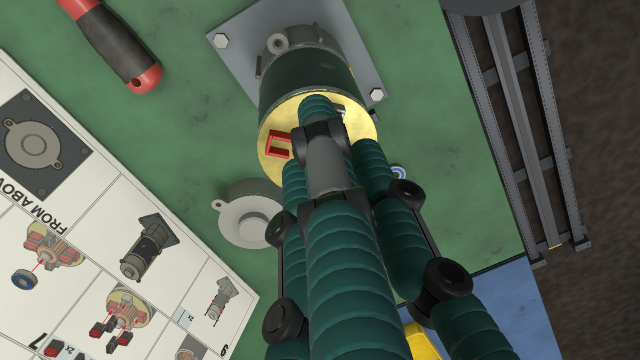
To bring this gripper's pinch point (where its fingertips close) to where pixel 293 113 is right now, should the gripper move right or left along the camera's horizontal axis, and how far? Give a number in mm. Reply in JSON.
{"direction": "left", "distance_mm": 21}

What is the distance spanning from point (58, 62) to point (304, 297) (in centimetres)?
37.6

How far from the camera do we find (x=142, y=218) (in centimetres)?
45.3

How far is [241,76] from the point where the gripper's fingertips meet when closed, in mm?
248

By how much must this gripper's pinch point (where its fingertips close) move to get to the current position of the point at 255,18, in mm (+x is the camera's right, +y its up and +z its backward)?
(-62, 135, -188)

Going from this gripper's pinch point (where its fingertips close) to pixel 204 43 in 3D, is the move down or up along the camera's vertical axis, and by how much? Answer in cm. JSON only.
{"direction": "up", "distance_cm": 11.9}

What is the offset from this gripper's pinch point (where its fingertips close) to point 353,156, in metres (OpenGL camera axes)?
(0.011, 0.002, -0.004)

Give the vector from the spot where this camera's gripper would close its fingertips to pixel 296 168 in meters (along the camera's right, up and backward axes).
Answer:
(-0.015, -0.004, -0.004)

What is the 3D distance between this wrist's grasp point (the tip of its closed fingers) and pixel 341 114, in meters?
0.08

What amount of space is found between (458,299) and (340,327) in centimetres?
6.7

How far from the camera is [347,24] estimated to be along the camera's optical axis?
375 millimetres

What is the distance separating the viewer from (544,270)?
6.435 feet

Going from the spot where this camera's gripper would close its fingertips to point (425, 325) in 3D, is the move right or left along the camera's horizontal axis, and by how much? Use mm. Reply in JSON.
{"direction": "right", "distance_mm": 28}

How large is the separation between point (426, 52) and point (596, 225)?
1.83 meters

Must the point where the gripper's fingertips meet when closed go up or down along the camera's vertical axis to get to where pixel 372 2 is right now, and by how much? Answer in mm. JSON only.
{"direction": "up", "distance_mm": 154}

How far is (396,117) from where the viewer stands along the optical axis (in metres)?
0.45

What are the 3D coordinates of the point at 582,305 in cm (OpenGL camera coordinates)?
(139.0, -66.4, -215.9)

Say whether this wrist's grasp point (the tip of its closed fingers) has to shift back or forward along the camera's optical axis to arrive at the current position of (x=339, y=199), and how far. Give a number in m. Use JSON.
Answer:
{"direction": "back", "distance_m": 0.076}

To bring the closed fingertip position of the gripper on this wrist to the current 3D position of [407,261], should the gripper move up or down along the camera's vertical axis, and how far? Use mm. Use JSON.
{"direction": "down", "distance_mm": 34}

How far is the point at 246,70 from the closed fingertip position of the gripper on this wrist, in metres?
0.25
